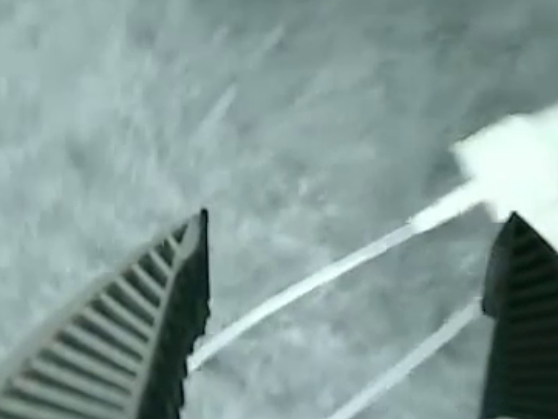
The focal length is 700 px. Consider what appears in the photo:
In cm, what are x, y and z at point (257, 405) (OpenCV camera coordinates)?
(-0.6, 5.3, 19.6)

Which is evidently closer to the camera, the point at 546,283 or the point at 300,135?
the point at 546,283

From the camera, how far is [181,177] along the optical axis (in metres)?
0.177

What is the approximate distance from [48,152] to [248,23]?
0.061m

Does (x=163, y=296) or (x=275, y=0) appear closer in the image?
(x=163, y=296)

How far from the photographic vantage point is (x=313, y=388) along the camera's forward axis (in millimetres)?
193

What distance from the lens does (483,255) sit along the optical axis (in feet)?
0.577

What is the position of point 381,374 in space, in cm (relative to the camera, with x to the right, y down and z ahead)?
(2.7, 4.4, 18.9)

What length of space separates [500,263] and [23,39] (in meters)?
0.123

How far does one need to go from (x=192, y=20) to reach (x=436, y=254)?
0.274 feet

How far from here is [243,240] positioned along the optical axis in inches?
7.11

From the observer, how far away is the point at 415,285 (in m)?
0.180

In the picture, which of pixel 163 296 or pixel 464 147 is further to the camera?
pixel 464 147

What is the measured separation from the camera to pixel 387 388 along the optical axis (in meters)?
0.191

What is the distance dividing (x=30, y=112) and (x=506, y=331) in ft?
0.421

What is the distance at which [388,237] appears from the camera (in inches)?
6.96

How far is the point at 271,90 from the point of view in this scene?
167mm

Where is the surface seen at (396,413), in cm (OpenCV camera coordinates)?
(3.2, 5.5, 19.3)

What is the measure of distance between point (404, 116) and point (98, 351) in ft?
0.321

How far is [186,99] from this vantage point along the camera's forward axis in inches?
6.69

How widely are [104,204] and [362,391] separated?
85mm
